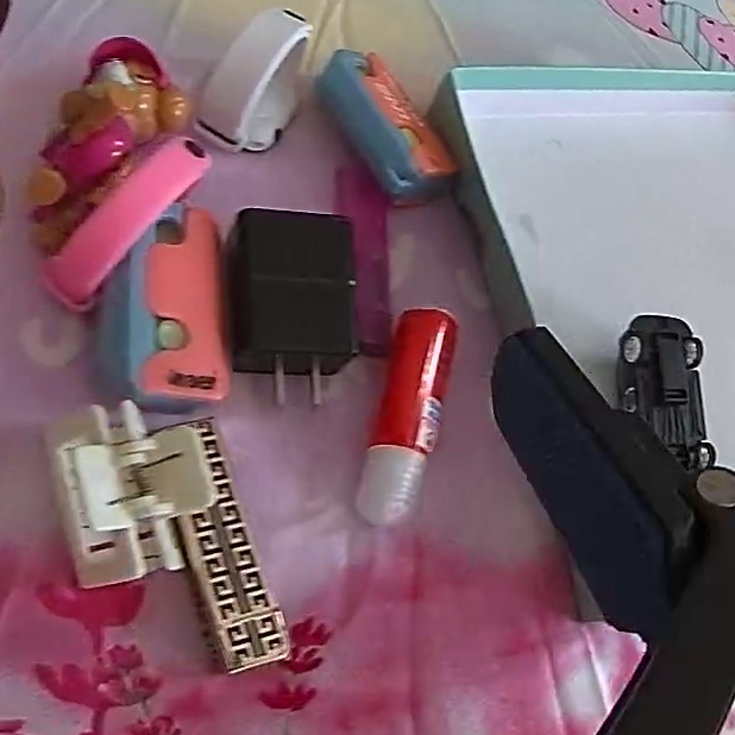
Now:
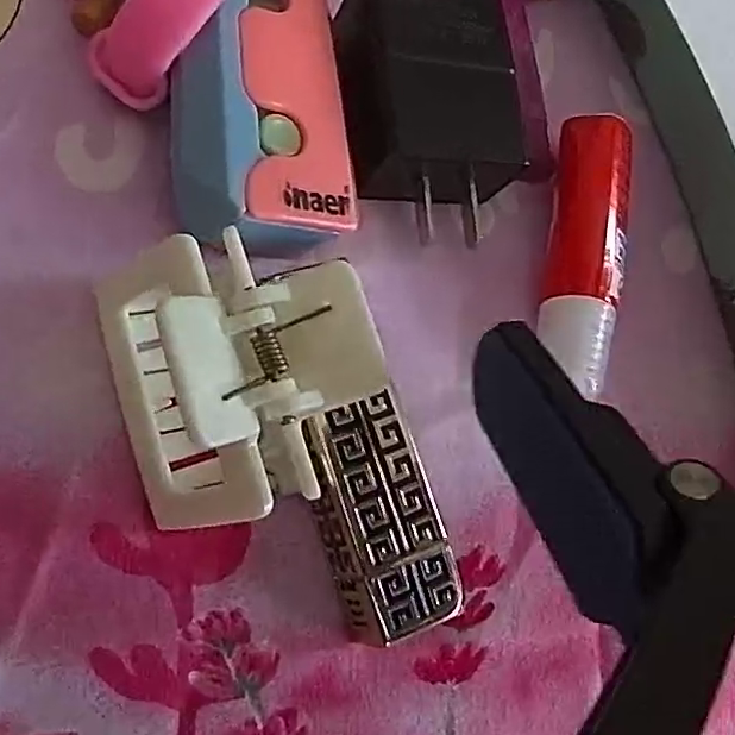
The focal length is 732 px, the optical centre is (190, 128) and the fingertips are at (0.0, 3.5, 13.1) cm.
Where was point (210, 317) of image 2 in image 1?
[104, 457]
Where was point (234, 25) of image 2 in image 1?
[143, 256]
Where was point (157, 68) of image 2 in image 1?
[89, 286]
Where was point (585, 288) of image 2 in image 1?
[401, 440]
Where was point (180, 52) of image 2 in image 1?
[104, 276]
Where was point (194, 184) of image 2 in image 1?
[107, 369]
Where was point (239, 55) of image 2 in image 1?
[144, 279]
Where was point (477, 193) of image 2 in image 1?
[320, 373]
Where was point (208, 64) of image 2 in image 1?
[123, 285]
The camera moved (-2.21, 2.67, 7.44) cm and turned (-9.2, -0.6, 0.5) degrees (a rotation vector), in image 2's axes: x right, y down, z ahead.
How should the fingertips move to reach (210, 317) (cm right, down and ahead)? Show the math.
In image 1: (104, 457)
Lens distortion: too large to triangulate
Depth by eye ~ 10.6 cm
Right of the camera = (x - centre x) * depth / focal length = (210 - 190) * 10.6 / 732 = 0.3 cm
Down from the camera = (y - centre y) * depth / focal length = (317 - 128) * 10.6 / 732 = 2.7 cm
Offset = (right, down, depth) - fingertips = (0.3, 2.7, 10.6) - (0.0, 3.5, 13.1) = (0.3, -0.8, -2.5) cm
Between the fingers? maybe
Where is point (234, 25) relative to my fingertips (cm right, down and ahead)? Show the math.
In image 1: (143, 256)
Lens distortion: small
Without the rotation = (143, 256) rotated by (9.2, 0.6, -0.5) degrees = (152, 138)
Parallax in y = 138 - 25 = 113 px
Pixels from centre = 138 - 128 = 10 px
Depth = (focal length * move down - pixels from centre * move ahead) / parallax = (732 * 2.67 - 10 * 7.44) / 113 = (1954.44 - 74.4) / 113 = 1880.04 / 113 = 16.6 cm
Right of the camera = (x - centre x) * depth / focal length = (234 - 190) * 16.6 / 732 = 1.0 cm
Down from the camera = (y - centre y) * depth / focal length = (25 - 128) * 16.6 / 732 = -2.3 cm
Offset = (right, down, depth) - fingertips = (1.0, -2.3, 16.6) - (0.0, 3.5, 13.1) = (1.0, -5.8, 3.5) cm
Between the fingers? no
